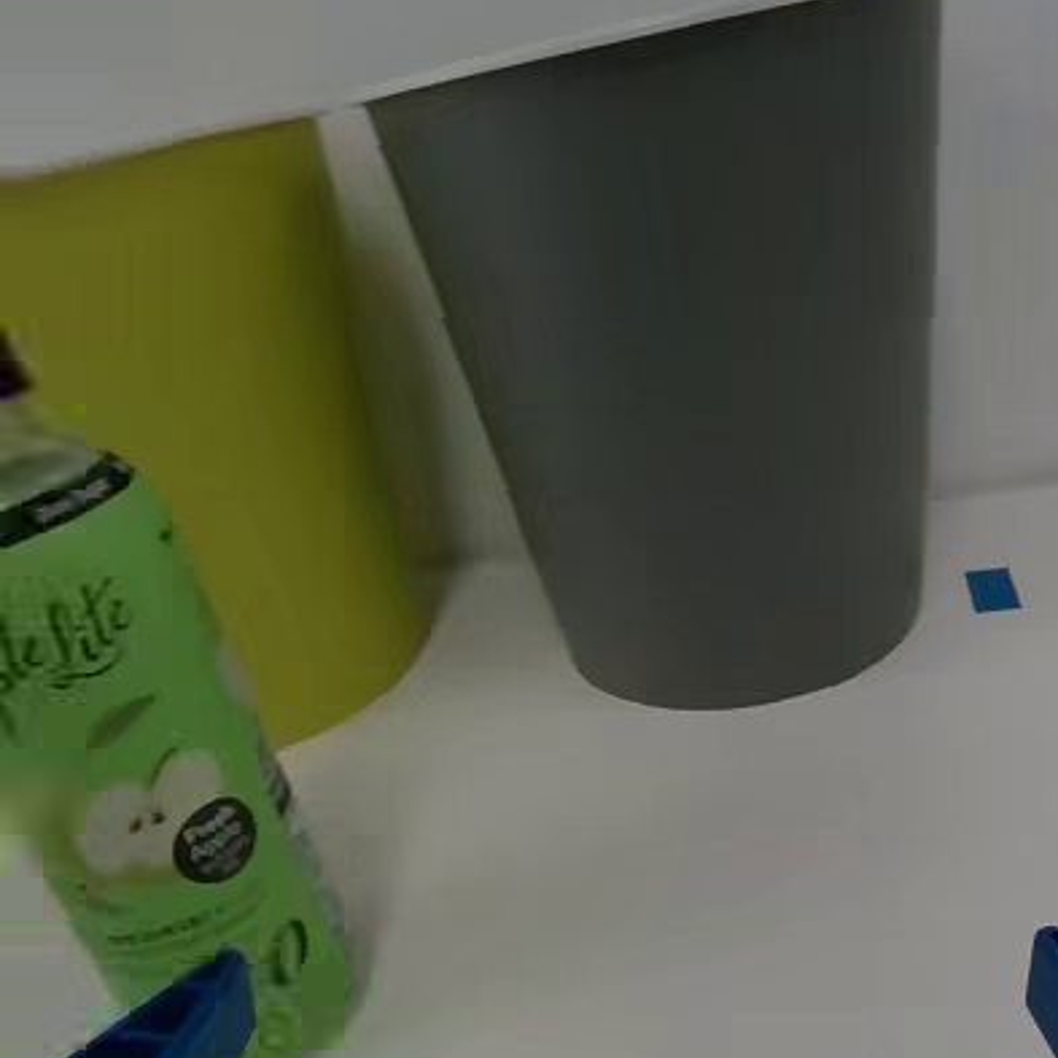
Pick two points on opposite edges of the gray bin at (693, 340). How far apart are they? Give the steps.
True span ≈ 23.0 cm
Opposite edges: (649, 31), (797, 696)
Apparent span = √((797 - 649)² + (696 - 31)²) = 681 px
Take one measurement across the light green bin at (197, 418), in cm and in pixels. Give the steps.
True span ≈ 22.7 cm
Opposite edges: (138, 153), (308, 735)
Apparent span = √((308 - 138)² + (735 - 153)²) = 606 px
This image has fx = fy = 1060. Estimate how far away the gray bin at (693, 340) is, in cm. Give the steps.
Depth = focal length · true span / apparent span = 1060 · 23.0 / 681 = 35.8 cm
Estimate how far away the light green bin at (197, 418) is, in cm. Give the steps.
Depth = focal length · true span / apparent span = 1060 · 22.7 / 606 = 39.7 cm
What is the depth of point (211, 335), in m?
0.362
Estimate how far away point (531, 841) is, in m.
0.364
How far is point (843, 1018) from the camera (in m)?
0.275
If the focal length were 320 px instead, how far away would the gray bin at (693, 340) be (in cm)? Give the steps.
Depth = focal length · true span / apparent span = 320 · 23.0 / 681 = 10.8 cm
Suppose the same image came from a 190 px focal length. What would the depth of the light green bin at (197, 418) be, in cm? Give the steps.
Depth = focal length · true span / apparent span = 190 · 22.7 / 606 = 7.1 cm
